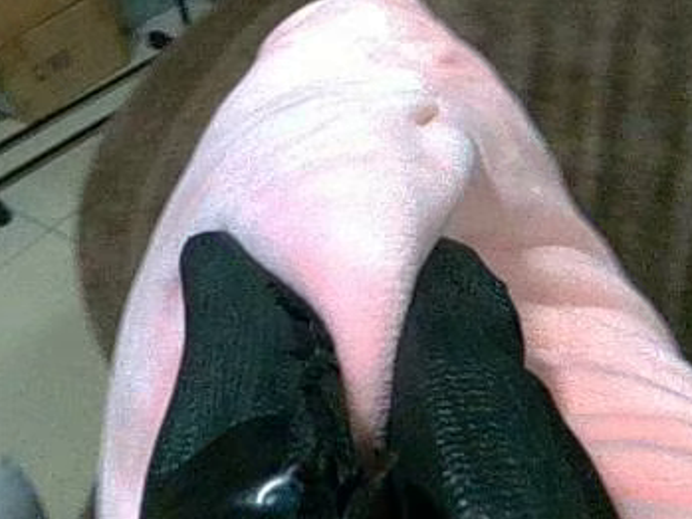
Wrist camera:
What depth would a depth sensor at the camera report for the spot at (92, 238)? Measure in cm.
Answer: 56.6
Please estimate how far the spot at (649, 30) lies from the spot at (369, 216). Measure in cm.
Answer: 51.3
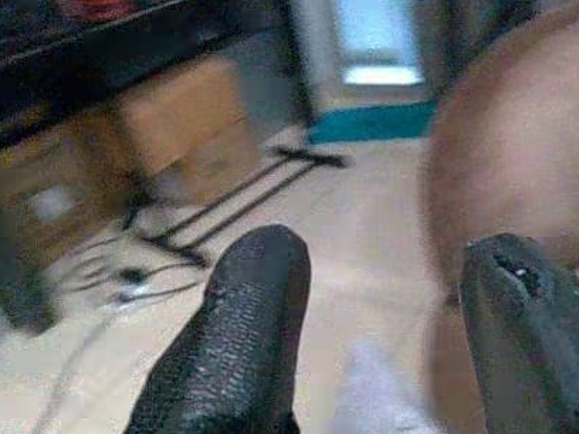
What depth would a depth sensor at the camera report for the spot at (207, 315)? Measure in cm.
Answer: 7.2
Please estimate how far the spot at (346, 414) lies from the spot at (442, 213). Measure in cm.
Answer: 27.4
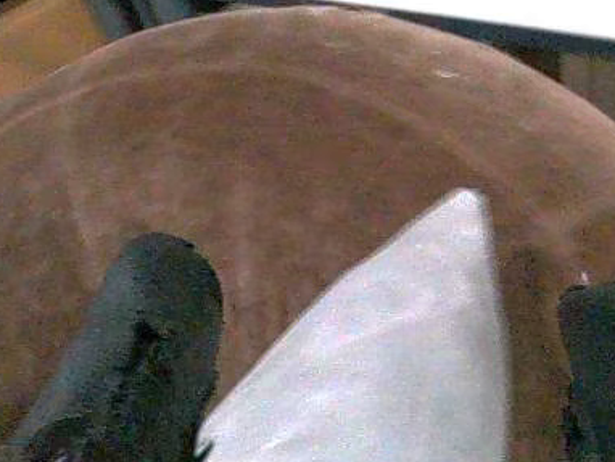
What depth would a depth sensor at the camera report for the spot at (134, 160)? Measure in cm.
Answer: 56.0
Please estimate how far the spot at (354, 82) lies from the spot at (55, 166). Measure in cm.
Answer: 30.7
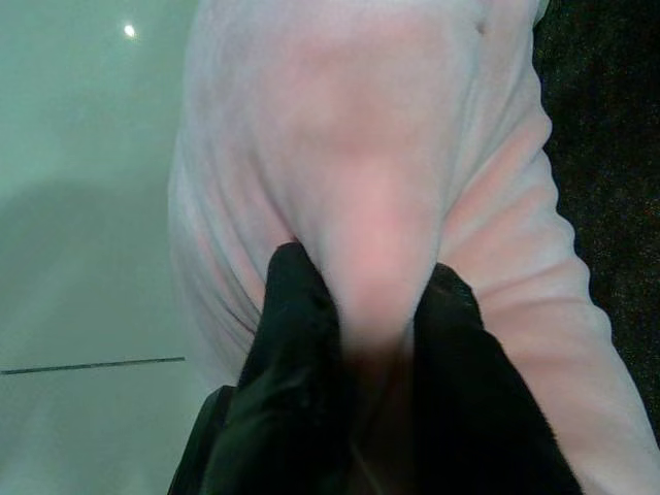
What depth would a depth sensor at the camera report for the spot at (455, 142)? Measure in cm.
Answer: 7.6
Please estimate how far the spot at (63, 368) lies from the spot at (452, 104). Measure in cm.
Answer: 42.4
